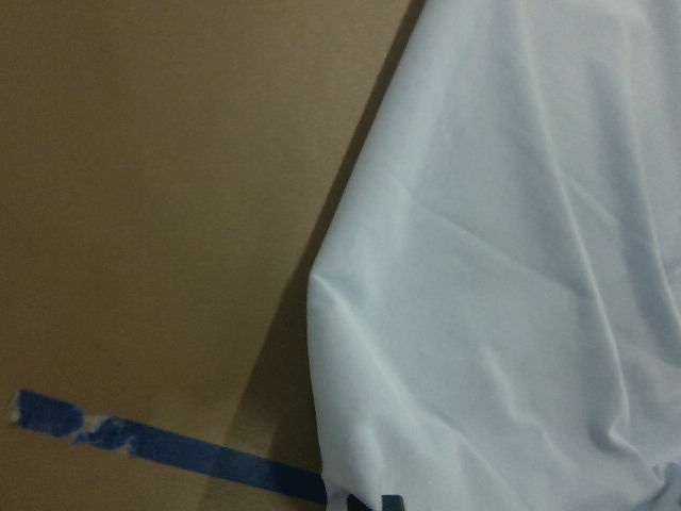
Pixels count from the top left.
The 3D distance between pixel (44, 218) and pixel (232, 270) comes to 0.057 m.
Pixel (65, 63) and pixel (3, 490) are 0.122 m apart.
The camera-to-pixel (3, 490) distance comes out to 0.136 m.
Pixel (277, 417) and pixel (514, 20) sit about 0.208 m from each other.
